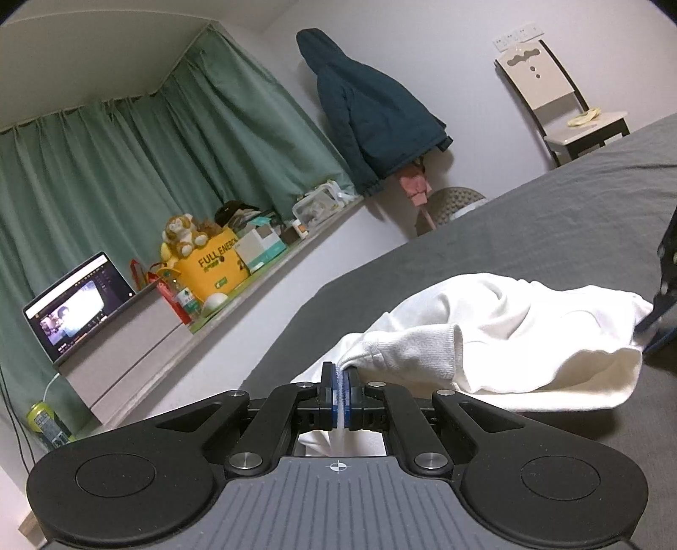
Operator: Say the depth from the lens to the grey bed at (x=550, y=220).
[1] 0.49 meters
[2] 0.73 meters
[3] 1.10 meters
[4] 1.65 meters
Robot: [1]
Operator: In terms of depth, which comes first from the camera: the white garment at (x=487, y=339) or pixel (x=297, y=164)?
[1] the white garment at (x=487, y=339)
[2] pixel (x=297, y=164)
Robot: [1]
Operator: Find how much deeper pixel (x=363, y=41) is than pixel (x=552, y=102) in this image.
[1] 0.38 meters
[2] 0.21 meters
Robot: [2]
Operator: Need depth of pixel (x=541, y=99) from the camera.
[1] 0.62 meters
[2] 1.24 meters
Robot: [2]
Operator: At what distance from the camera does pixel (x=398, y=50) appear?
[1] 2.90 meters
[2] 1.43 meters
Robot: [2]
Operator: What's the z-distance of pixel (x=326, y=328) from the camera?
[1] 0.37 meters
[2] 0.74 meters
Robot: [2]
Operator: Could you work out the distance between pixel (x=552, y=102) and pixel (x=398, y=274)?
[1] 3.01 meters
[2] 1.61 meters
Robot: [2]
